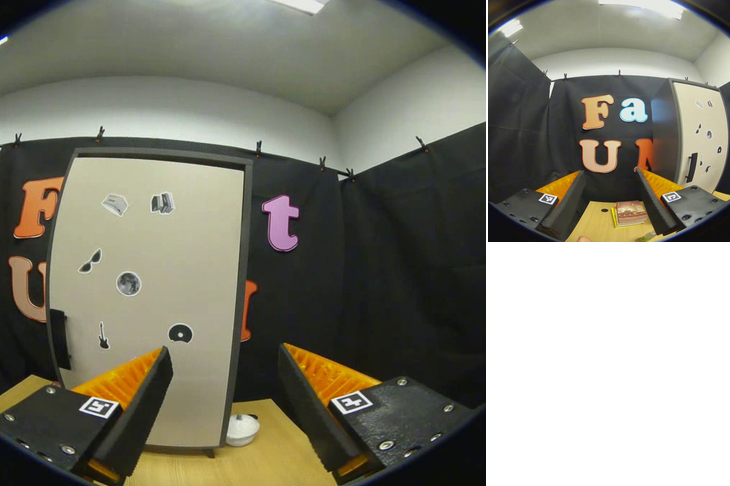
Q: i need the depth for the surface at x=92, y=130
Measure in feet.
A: roughly 4.1 feet
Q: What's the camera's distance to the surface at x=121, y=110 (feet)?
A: roughly 4.5 feet
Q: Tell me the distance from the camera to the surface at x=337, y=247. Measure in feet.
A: roughly 3.8 feet
